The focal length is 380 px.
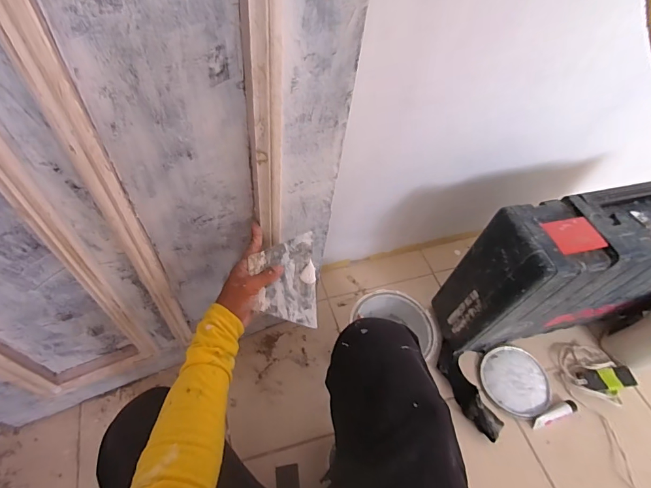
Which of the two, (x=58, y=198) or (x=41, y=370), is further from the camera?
(x=41, y=370)

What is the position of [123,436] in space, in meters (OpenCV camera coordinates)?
(-0.279, 0.265, 0.488)

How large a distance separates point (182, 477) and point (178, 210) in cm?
32.4

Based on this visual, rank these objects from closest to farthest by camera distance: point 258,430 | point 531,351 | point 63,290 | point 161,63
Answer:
point 161,63 < point 63,290 < point 258,430 < point 531,351

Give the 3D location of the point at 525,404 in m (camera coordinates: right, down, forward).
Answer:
(0.447, 0.366, 0.912)

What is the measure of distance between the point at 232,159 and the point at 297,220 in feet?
0.57

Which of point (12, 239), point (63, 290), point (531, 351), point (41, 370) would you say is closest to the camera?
point (12, 239)

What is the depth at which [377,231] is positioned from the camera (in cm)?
102.5

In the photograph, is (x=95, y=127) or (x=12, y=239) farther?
(x=12, y=239)

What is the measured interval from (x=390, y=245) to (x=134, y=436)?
2.531ft

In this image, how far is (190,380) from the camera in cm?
46.0

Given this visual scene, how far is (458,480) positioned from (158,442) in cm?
38.2

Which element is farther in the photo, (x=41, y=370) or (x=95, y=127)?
(x=41, y=370)

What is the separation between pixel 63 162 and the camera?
0.35m

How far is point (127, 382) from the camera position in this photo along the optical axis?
812 mm

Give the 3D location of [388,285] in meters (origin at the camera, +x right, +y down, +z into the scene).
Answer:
(0.170, 0.115, 1.073)

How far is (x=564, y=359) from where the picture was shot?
999mm

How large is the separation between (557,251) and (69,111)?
2.292ft

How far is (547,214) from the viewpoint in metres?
0.71

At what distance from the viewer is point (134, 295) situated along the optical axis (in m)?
0.57

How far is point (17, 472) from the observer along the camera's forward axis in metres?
0.71

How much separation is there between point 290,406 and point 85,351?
1.460 ft

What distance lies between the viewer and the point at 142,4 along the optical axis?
304 millimetres
